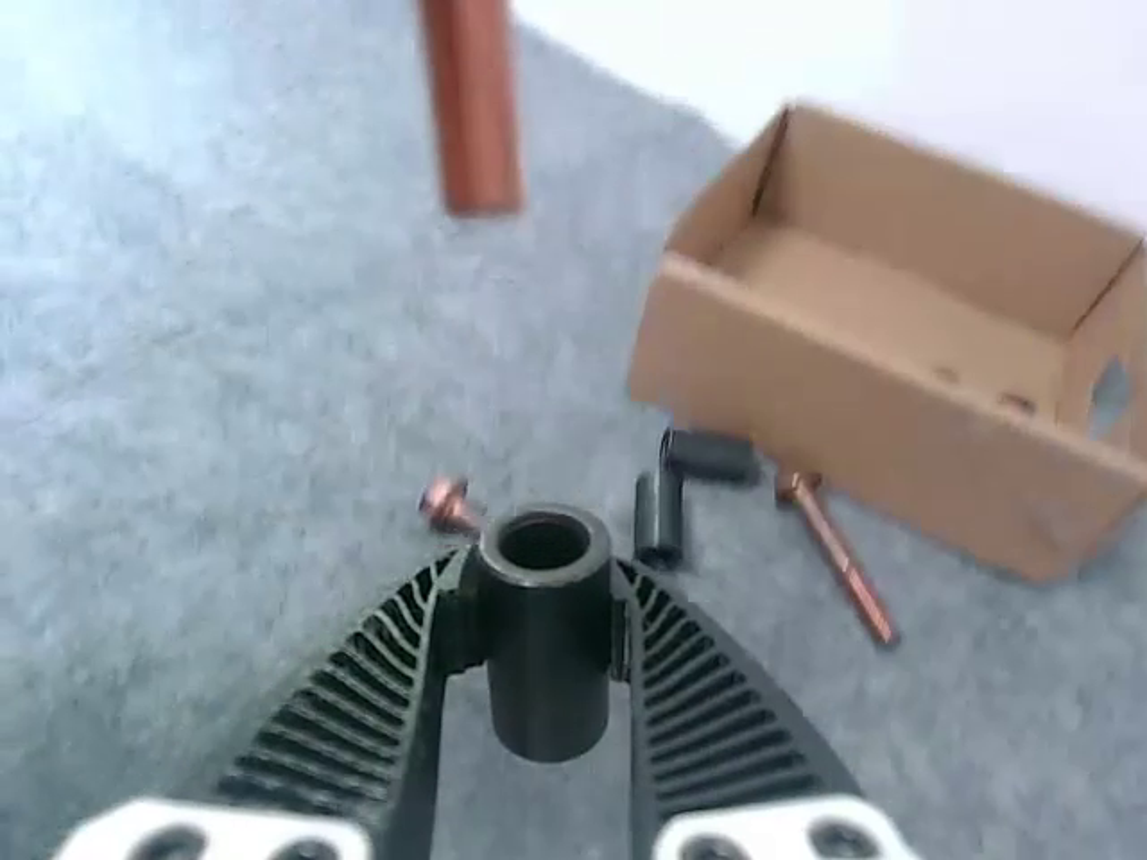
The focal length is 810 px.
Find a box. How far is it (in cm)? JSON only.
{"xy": [918, 326], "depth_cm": 42.2}
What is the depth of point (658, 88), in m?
0.558
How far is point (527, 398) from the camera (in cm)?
34.0
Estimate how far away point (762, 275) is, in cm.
42.9
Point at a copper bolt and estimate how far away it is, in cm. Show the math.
Location: (794, 484)
Edges: (788, 471), (876, 641)
Size in the image = √((876 - 788)² + (641 - 471)²) = 191 px
Actual size ≈ 7.0 cm
Distance from the camera = focal length · actual size / size in the image = 810 · 7.0 / 191 = 29.7 cm
